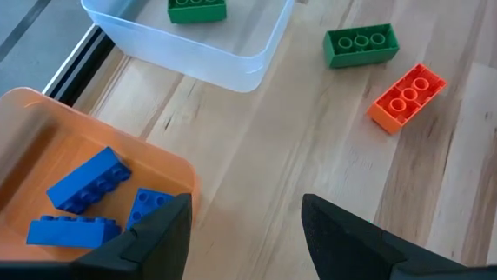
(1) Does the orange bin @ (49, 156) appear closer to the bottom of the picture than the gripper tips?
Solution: No.
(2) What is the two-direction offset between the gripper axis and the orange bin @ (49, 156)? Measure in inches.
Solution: 7.4 in left, then 1.5 in down.
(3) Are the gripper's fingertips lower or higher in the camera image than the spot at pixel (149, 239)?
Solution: Higher.
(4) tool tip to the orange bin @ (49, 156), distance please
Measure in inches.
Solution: 10.0 in.
